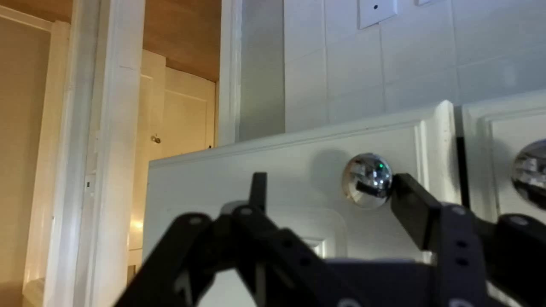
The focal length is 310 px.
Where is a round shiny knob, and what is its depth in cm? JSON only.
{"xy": [367, 181], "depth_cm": 16.8}
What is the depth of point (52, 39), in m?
2.508
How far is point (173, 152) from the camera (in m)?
3.089
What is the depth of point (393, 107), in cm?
49.8
